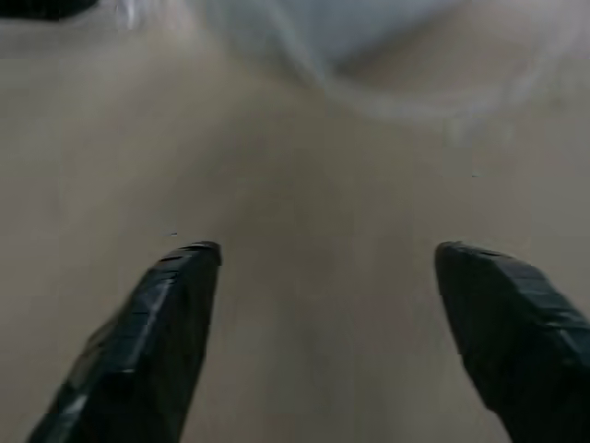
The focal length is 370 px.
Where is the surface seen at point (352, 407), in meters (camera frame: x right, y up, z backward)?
(0.018, -0.054, -0.105)

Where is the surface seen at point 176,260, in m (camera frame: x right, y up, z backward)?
(-0.025, -0.009, -0.080)

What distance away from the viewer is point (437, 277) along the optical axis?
9.8cm

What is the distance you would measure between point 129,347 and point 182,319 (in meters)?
0.013

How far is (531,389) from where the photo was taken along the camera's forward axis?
6.2 cm

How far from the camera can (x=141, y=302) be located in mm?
64

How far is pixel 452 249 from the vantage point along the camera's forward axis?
0.304 ft

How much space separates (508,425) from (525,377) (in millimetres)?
12

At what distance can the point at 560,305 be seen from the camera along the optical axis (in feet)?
0.208

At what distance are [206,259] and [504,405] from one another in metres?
0.069

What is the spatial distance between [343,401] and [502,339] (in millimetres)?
56

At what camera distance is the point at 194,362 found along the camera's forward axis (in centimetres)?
7.4

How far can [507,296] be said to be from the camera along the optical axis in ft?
0.223

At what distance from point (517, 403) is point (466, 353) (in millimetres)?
16

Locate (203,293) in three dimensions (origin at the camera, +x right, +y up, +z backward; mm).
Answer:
(-20, -16, -83)

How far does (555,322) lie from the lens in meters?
0.060

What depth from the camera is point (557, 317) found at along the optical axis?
2.41 inches

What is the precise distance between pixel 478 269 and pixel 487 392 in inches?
0.98
